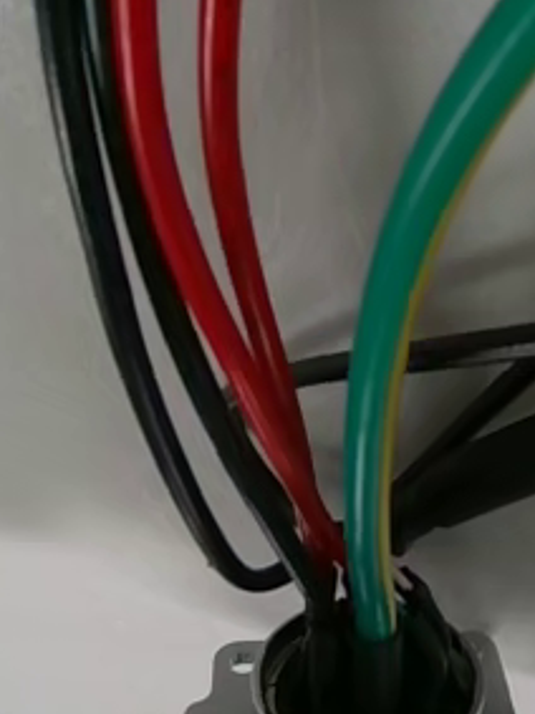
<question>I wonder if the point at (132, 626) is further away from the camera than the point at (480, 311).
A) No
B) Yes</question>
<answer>B</answer>
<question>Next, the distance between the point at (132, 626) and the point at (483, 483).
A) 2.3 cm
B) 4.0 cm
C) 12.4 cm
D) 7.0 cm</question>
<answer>D</answer>
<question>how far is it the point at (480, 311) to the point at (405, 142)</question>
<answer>1.4 cm</answer>
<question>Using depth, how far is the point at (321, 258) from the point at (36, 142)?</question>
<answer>2.1 cm</answer>
